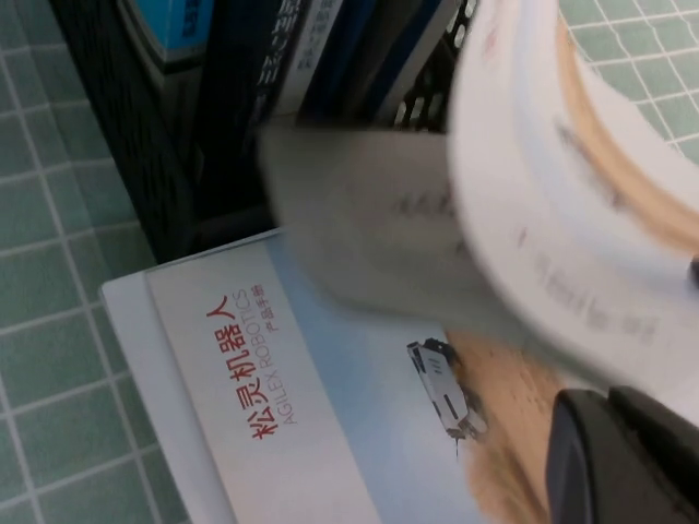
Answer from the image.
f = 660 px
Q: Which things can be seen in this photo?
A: Books in a black holder, a booklet with red lettering, blurred pale pages or a booklet, a green gridded surface and part of a dark gripper.
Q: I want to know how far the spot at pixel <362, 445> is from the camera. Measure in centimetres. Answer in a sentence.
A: Its depth is about 31cm.
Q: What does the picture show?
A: It shows a close view of printed booklets beside a black holder of upright books on a green gridded surface.
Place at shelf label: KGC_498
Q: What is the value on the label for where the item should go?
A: KGC_498
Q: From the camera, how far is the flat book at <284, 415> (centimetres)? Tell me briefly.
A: Roughly 30cm from the viewpoint.
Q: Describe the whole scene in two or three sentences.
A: A booklet with red Chinese lettering lies near a black perforated holder with books standing in it, all on a green surface with a pale grid. Blurred pale pages or a booklet cover part of the view on the right, and a dark gripper part shows at the lower right corner.
